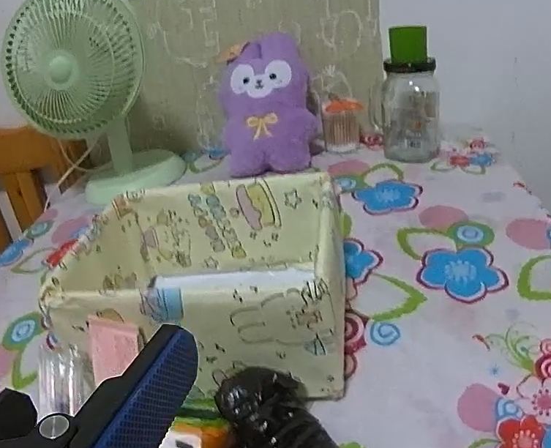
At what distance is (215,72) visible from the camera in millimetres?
730

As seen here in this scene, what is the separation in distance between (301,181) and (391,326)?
0.14 meters

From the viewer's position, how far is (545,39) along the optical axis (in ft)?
2.01

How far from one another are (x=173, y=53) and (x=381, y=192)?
43.8 centimetres

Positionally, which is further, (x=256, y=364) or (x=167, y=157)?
(x=167, y=157)

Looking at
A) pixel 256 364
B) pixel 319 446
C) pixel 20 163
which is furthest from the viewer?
pixel 20 163

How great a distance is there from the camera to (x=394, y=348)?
31.6 cm

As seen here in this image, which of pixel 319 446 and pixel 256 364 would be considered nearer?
pixel 319 446

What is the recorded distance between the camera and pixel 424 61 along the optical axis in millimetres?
544

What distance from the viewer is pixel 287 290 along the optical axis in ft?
0.80

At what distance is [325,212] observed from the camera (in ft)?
1.02

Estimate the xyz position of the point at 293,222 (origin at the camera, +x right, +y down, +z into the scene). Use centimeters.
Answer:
(1.6, -0.1, 38.4)

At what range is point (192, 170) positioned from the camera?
28.29 inches

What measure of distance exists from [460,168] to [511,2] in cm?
31.7

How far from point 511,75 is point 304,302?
0.63m

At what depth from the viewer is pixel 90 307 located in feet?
0.87

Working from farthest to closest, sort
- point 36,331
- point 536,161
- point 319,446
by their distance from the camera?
point 536,161, point 36,331, point 319,446

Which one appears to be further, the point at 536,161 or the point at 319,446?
the point at 536,161

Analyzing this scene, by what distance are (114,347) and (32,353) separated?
183 millimetres

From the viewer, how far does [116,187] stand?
25.92 inches

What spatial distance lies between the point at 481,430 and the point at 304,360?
118 millimetres

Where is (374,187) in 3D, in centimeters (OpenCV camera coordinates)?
(12.4, -4.6, 55.7)

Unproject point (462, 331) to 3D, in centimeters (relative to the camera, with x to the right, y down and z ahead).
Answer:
(13.8, 8.3, 31.4)
